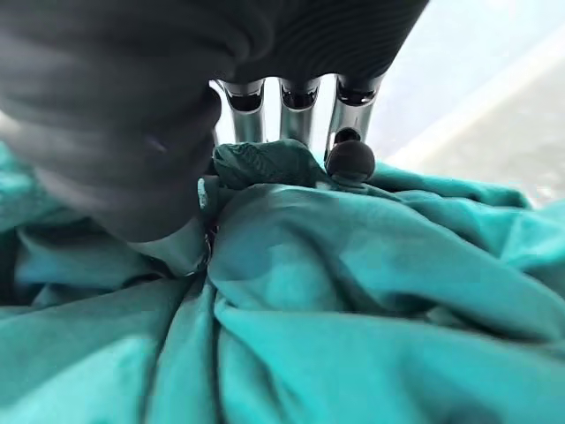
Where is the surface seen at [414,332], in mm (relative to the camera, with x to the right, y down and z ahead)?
(36, 27, 69)

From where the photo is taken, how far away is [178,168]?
6.4 cm

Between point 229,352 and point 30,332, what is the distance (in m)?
0.05

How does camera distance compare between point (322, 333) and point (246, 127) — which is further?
point (246, 127)

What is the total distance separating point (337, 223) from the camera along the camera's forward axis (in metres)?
0.08

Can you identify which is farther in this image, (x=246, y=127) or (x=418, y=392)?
(x=246, y=127)

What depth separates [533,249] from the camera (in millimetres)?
81

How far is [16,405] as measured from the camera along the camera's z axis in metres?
0.06

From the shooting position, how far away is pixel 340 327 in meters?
0.07

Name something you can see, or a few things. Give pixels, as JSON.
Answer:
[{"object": "bunched teal garment", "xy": [353, 291]}]

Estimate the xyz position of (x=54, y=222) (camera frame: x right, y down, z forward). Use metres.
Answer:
(-0.056, -0.001, 0.073)

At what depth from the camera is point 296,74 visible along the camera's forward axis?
8.4 centimetres

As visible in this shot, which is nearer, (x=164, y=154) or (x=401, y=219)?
(x=164, y=154)

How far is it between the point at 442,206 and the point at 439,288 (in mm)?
36

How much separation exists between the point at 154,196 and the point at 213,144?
0.068 ft

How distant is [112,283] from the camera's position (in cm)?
8.0

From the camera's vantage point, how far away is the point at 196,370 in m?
0.07

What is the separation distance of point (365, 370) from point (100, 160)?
74 mm
